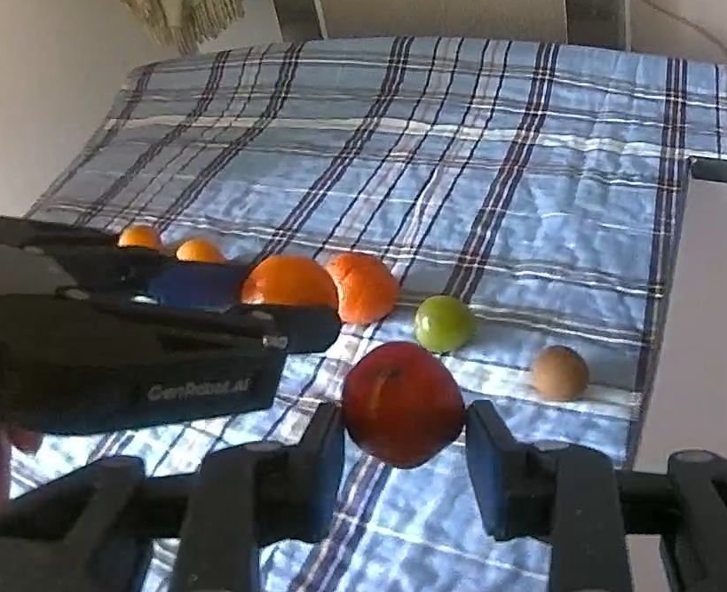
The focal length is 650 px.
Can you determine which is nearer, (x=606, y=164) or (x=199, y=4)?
(x=606, y=164)

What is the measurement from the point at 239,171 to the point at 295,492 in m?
0.437

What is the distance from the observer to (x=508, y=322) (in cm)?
32.6

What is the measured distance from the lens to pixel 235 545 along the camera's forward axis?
69 mm

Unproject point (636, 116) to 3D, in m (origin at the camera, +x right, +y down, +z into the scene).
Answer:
(0.203, -0.132, 0.447)

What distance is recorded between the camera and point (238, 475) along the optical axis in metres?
0.086

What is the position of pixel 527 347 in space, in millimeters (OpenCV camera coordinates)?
(79, 25, 311)

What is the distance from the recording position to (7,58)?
58.4cm

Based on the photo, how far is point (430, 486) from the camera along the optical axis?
25.6 centimetres

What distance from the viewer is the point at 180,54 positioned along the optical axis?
0.691 m

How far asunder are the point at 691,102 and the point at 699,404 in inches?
11.43

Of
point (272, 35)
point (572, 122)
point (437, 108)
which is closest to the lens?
point (572, 122)

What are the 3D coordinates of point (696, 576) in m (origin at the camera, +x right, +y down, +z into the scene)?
(0.038, 0.033, 0.064)

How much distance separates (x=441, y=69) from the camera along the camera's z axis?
0.525 m

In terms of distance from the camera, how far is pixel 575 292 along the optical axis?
0.331 metres

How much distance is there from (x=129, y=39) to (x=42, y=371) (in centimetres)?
66.7

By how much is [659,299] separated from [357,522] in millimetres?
187

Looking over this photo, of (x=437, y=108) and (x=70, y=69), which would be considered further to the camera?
(x=70, y=69)

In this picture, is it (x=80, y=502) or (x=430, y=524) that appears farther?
(x=430, y=524)

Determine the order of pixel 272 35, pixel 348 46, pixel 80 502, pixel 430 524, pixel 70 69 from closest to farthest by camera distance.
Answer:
pixel 80 502 → pixel 430 524 → pixel 348 46 → pixel 70 69 → pixel 272 35

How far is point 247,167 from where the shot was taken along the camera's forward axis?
1.646ft

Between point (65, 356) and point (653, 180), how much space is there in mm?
367

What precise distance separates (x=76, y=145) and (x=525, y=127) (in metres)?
0.494
